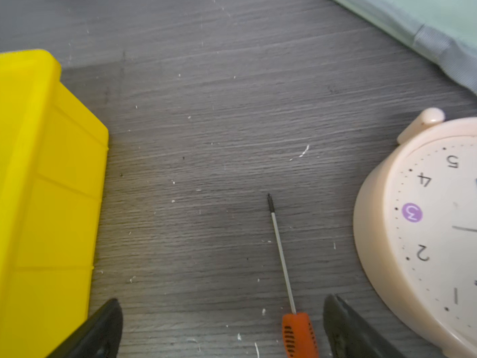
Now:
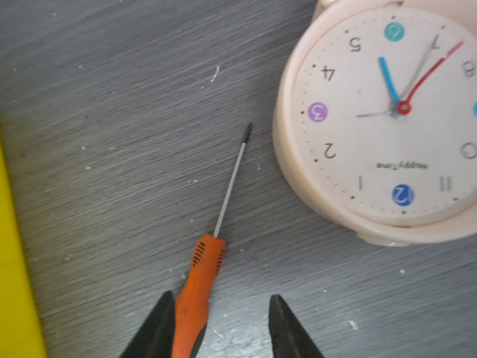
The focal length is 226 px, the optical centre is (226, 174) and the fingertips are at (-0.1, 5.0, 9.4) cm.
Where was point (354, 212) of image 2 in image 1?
[452, 326]
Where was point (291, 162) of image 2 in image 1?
[383, 253]
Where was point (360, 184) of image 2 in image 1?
[455, 297]
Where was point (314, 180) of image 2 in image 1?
[410, 279]
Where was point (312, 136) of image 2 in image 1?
[405, 233]
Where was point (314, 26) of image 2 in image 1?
[416, 139]
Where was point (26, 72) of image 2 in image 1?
[145, 111]
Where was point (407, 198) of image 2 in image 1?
out of view
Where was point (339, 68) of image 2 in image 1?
[436, 178]
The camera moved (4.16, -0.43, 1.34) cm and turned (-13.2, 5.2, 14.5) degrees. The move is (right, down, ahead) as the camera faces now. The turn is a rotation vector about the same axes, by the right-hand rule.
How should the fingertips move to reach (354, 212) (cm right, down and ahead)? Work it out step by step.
Match in image 1: (452, 326)
Lens distortion: small
Without the rotation = (452, 326) rotated by (13.2, -5.2, -14.5) degrees = (417, 205)
Disparity in x = 417 - 354 = 63 px
Pixels from centre = 417 - 226 = 191 px
Depth = (focal length * move right - pixels from centre * move ahead) / disparity = (226 * 4.16 - 191 * 1.34) / 63 = (940.16 - 255.94) / 63 = 684.22 / 63 = 10.9 cm
Right of the camera = (x - centre x) * depth / focal length = (354 - 226) * 10.9 / 226 = 6.2 cm
Down from the camera = (y - centre y) * depth / focal length = (212 - 174) * 10.9 / 226 = 1.8 cm
Offset = (right, down, depth) - fingertips = (6.2, 1.8, 10.9) - (-0.1, 5.0, 9.4) = (6.3, -3.2, 1.5) cm
Is that point where the fingertips would close? no
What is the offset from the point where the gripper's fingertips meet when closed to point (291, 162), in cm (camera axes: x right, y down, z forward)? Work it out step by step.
Match in image 1: (383, 253)
Lens distortion: small
Without the rotation = (383, 253) rotated by (13.2, -5.2, -14.5) degrees = (357, 161)
Disparity in x = 357 - 291 = 66 px
Pixels from centre = 357 - 226 = 131 px
Depth = (focal length * move right - pixels from centre * move ahead) / disparity = (226 * 4.16 - 131 * 1.34) / 66 = (940.16 - 175.54) / 66 = 764.62 / 66 = 11.6 cm
Right of the camera = (x - centre x) * depth / focal length = (291 - 226) * 11.6 / 226 = 3.3 cm
Down from the camera = (y - centre y) * depth / focal length = (162 - 174) * 11.6 / 226 = -0.6 cm
Offset = (right, down, depth) - fingertips = (3.3, -0.6, 11.6) - (-0.1, 5.0, 9.4) = (3.4, -5.6, 2.2) cm
Is that point where the fingertips would close? no
